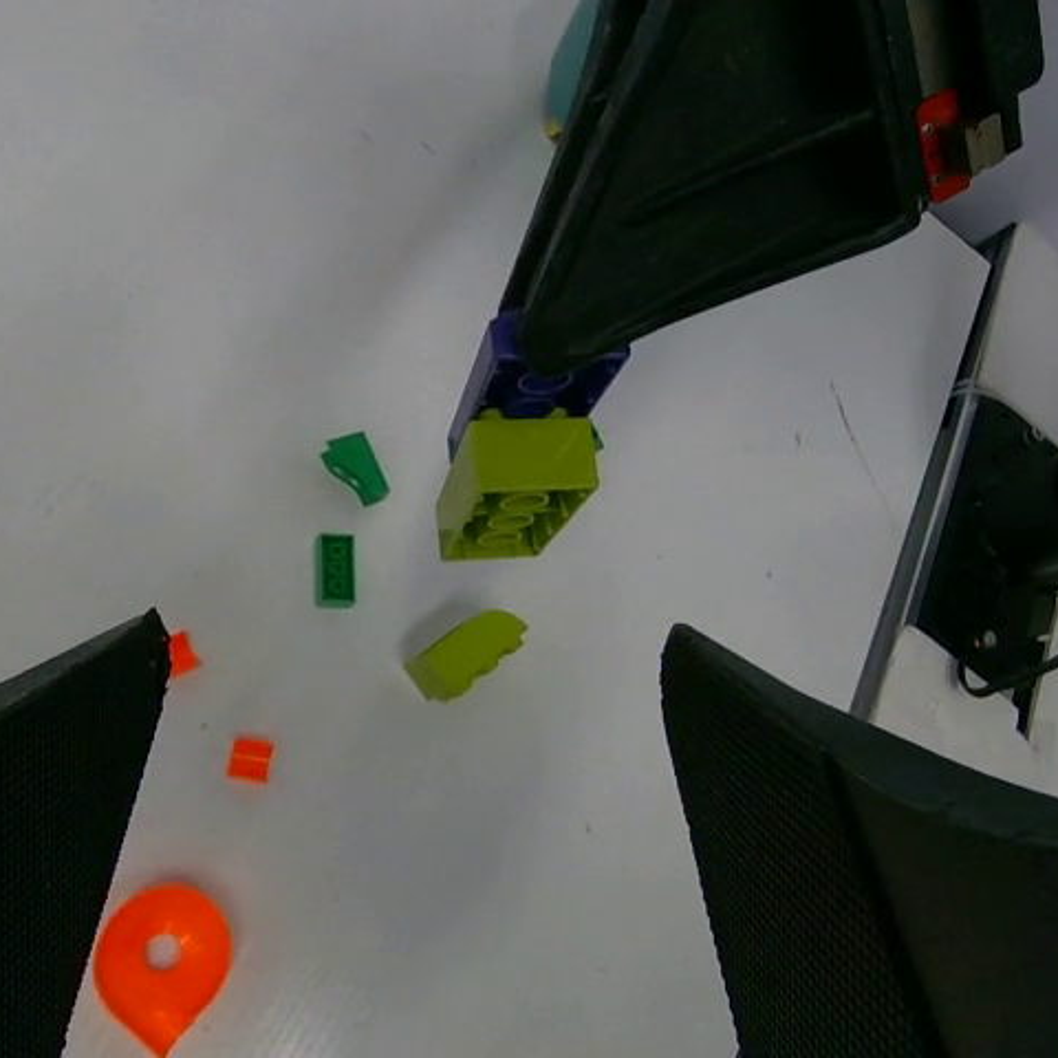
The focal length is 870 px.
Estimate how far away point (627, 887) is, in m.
0.392
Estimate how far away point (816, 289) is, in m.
0.572
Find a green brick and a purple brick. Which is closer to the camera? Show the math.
Green brick: pixel (336, 545), depth ≈ 38.6 cm
Purple brick: pixel (501, 384), depth ≈ 19.9 cm
Comparison: 19.9 < 38.6
Closer: purple brick
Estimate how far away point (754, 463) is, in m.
0.502
